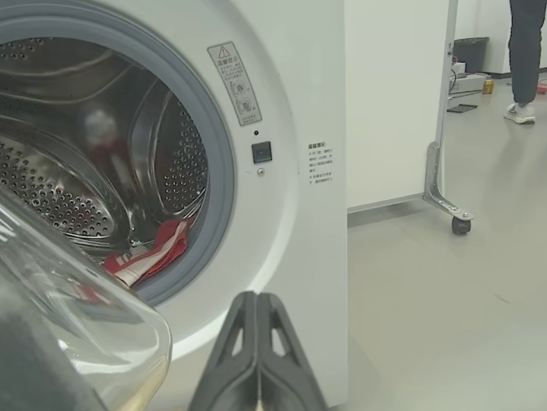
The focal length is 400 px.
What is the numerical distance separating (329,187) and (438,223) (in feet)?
2.714

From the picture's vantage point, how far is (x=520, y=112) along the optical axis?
76.26 inches

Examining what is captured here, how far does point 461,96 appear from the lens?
2471 millimetres

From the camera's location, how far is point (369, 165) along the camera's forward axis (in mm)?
1112

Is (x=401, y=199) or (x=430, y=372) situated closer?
(x=430, y=372)

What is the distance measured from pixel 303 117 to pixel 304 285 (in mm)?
198

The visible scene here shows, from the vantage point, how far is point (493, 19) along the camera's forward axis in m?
2.558

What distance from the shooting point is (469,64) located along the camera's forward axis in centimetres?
275.2

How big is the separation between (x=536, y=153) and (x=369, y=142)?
883mm

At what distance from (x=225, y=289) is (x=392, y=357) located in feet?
1.364

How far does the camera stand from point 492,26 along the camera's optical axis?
2577mm

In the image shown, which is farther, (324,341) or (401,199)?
(401,199)

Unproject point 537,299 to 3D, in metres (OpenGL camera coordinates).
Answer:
(0.541, -0.193, -0.826)

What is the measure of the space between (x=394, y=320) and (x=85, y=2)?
747 millimetres

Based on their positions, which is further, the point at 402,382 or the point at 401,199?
the point at 401,199

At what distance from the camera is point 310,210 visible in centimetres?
43.9

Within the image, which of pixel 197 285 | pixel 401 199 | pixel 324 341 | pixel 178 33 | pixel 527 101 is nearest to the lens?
pixel 178 33

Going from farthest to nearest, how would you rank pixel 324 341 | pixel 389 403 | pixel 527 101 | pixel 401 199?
1. pixel 527 101
2. pixel 401 199
3. pixel 389 403
4. pixel 324 341

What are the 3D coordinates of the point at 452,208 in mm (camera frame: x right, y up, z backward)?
(484, -10, -1109)

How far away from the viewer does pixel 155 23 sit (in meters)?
0.334

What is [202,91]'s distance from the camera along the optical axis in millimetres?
366

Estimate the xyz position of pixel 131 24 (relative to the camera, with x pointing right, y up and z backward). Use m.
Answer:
(-0.116, 0.148, -0.327)

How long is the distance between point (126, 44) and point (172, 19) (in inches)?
1.73
